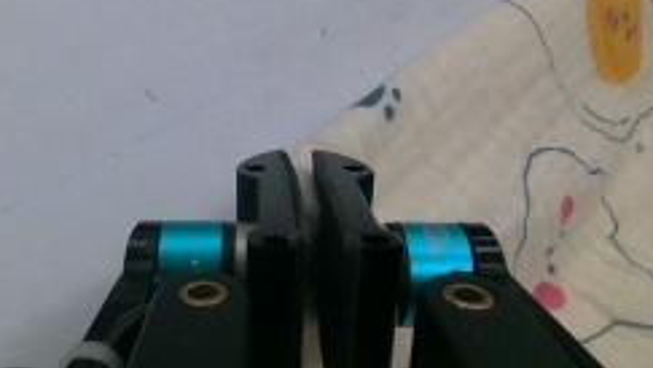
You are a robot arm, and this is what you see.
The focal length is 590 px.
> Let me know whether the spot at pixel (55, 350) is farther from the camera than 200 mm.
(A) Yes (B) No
B
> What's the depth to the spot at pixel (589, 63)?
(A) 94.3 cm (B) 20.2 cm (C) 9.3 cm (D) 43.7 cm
B
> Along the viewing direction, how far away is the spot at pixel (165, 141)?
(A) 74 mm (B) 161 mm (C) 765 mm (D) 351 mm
B
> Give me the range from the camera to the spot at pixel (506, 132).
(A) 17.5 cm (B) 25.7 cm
A
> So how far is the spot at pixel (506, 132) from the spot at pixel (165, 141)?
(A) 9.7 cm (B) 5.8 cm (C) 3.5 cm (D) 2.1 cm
A
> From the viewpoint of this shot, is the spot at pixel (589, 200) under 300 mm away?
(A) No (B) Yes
B
